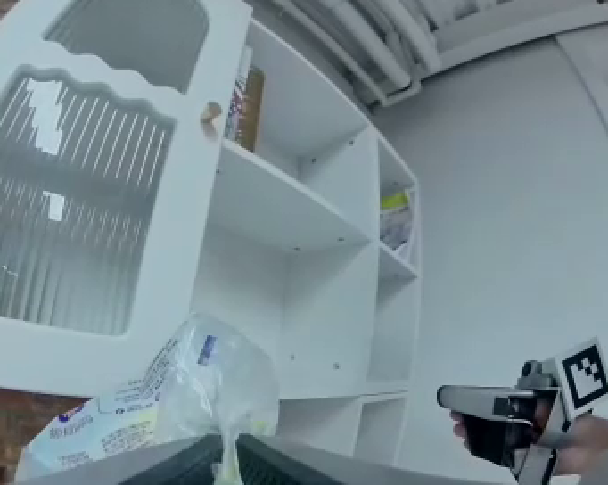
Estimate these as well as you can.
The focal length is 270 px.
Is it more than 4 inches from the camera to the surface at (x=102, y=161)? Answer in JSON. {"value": true}
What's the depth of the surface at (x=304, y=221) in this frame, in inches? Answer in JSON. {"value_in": 21.5}
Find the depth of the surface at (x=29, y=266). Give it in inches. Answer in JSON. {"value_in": 5.9}
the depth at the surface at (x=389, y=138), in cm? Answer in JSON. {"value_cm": 151.1}
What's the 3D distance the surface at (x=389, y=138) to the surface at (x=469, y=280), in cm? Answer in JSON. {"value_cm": 85.9}
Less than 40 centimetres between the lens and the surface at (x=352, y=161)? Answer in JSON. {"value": false}
